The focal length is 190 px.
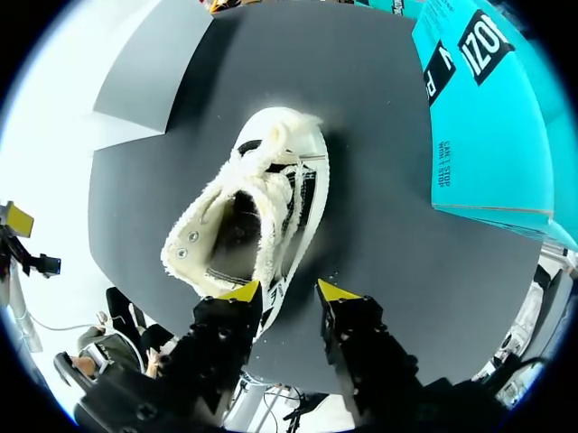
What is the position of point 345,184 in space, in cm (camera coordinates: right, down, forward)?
(5.8, -3.2, 19.0)

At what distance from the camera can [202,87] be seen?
21.8cm

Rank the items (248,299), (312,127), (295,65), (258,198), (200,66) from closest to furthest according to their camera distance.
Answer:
(248,299)
(258,198)
(312,127)
(295,65)
(200,66)

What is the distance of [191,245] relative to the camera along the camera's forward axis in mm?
140

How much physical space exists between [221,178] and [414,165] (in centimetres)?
19.3

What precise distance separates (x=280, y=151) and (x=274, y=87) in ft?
0.439

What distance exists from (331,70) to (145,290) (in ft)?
1.572

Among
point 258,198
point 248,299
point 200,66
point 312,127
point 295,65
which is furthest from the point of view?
point 200,66

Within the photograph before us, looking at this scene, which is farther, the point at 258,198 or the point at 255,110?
the point at 255,110

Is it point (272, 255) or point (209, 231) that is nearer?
point (272, 255)

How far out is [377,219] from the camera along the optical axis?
0.608ft

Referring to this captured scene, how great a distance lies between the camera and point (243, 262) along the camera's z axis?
0.469ft

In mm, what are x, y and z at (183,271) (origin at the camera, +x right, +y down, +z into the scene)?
(-91, 48, 141)

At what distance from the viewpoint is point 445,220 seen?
0.167 m

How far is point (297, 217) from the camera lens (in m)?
0.152

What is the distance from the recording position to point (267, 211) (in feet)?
0.392

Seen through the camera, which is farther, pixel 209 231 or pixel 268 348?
pixel 268 348

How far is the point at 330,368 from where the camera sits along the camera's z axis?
0.209 meters

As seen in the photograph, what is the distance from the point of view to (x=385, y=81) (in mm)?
168

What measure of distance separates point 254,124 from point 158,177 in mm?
199

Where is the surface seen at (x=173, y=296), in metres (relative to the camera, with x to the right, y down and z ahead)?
(-0.193, 0.136, 0.254)

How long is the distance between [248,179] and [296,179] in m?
0.038

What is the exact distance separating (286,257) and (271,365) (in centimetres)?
21.2
